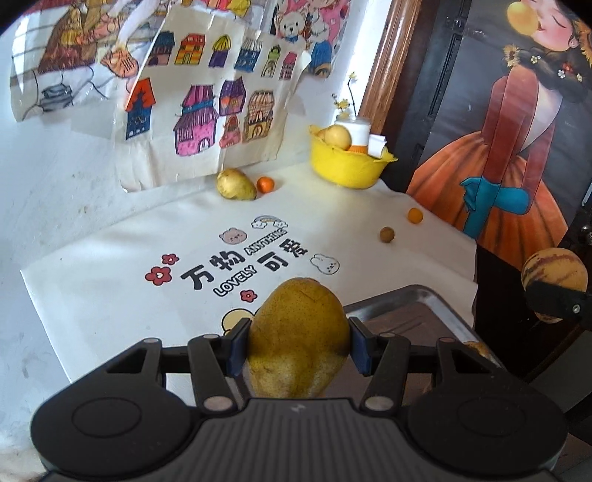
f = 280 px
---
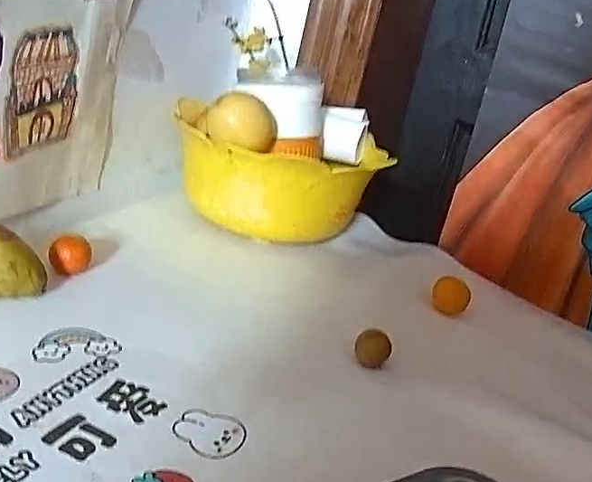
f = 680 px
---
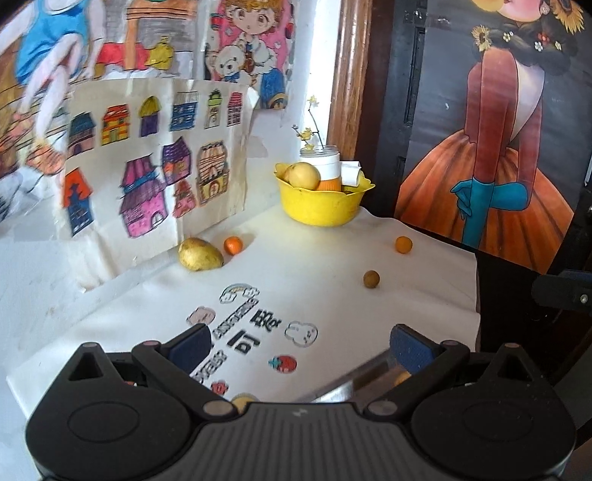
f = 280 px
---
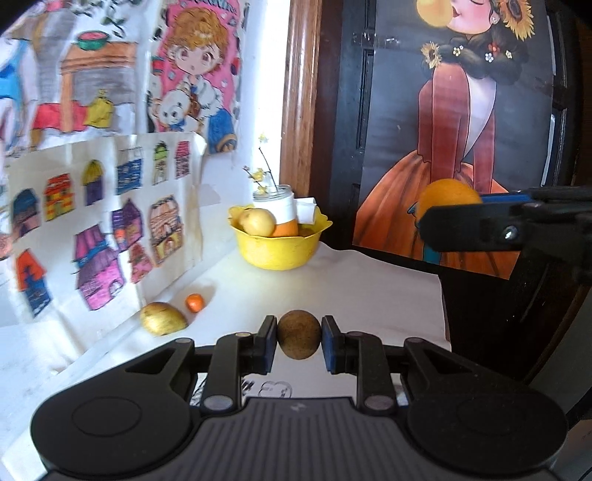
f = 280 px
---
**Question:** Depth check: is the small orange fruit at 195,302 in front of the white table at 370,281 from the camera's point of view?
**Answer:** yes

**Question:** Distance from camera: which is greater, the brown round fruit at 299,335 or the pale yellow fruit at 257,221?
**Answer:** pale yellow fruit

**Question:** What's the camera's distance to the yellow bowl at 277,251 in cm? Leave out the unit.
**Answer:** 51.1

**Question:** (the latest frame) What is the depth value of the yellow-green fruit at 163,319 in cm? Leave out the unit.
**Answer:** 35.6

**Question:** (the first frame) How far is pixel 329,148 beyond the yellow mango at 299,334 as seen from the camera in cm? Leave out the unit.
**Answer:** 41.3

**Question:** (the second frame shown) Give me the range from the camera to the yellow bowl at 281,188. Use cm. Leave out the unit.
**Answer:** 57.8

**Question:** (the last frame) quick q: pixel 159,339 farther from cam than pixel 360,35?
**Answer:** no

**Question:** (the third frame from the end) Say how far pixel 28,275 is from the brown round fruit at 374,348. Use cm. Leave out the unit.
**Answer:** 24.4

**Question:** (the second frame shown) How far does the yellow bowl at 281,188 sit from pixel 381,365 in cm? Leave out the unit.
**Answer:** 18.6

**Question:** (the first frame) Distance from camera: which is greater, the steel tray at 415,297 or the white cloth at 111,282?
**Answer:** steel tray

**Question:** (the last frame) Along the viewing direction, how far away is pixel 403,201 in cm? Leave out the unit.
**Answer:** 77.3

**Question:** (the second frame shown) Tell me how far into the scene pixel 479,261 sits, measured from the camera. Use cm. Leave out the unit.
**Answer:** 93.0

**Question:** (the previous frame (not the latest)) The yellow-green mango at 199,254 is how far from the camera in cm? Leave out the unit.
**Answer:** 40.3

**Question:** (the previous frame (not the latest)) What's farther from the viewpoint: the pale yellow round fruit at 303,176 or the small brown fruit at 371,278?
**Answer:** pale yellow round fruit

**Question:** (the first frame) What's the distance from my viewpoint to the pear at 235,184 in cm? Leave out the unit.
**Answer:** 41.9

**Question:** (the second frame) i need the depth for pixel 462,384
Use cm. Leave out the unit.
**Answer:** 47.2

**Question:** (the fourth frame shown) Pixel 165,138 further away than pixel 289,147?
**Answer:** no

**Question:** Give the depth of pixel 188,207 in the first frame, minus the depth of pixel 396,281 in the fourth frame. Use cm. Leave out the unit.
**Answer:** -16.5

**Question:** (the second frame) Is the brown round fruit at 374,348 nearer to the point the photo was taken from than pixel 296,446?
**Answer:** no

